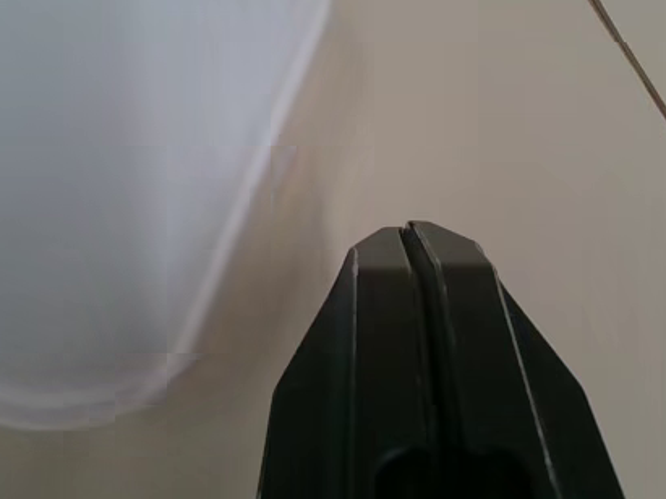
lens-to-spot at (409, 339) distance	6.5 centimeters
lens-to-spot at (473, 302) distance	6.8 centimeters
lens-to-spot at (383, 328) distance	6.5 centimeters
